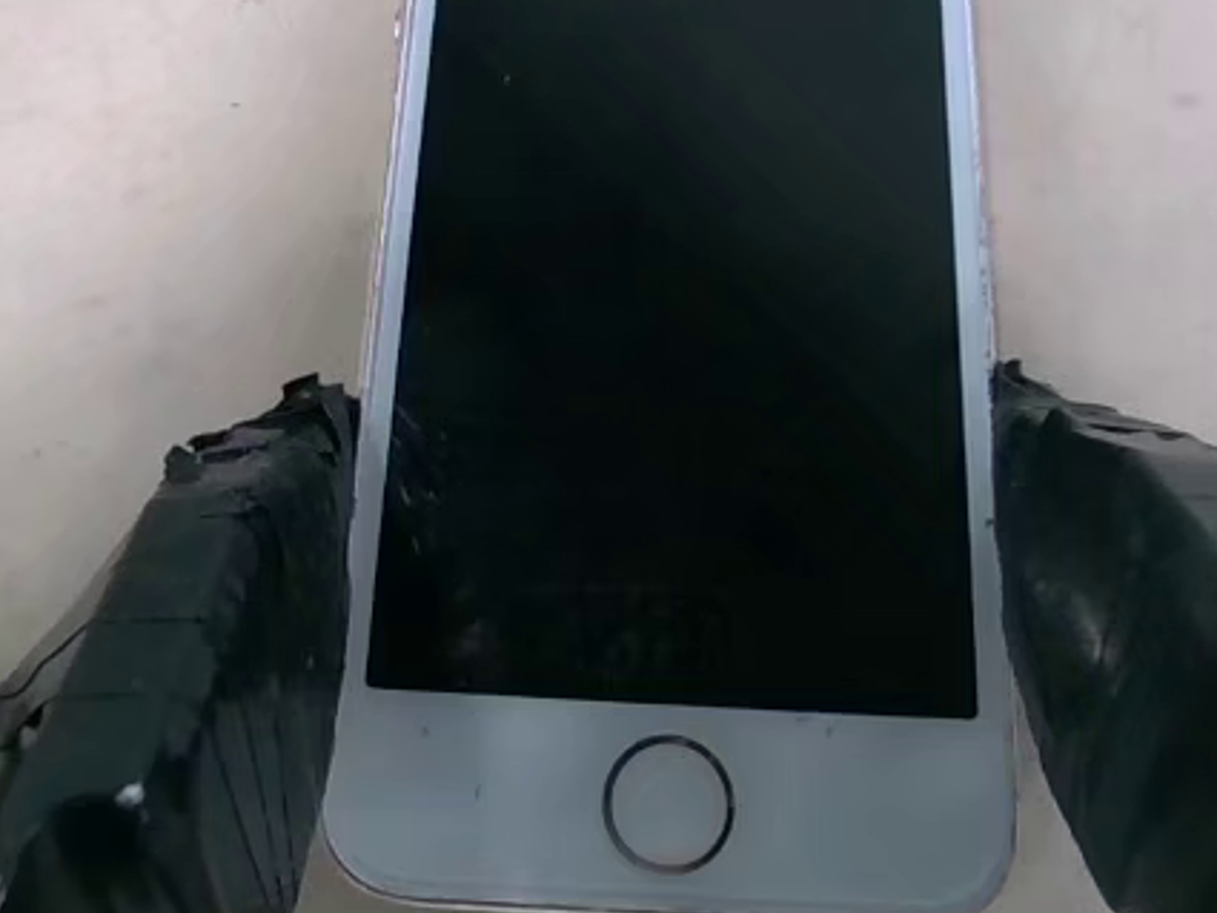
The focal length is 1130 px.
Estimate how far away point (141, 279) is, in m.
0.11
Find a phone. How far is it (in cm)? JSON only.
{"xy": [682, 296], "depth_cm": 9.9}
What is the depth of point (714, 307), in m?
0.10
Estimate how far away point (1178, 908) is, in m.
0.07
